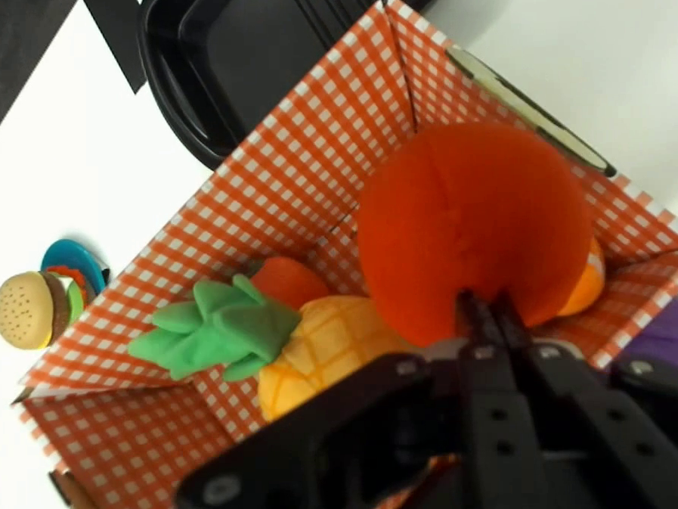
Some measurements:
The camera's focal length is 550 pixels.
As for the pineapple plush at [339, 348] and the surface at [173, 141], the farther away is the surface at [173, 141].
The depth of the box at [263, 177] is 277 millimetres.
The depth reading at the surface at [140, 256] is 268 millimetres.
